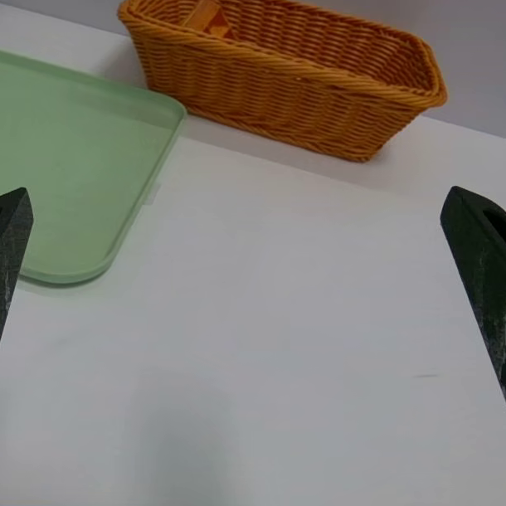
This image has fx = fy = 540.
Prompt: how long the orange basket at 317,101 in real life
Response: Maybe 259 mm.

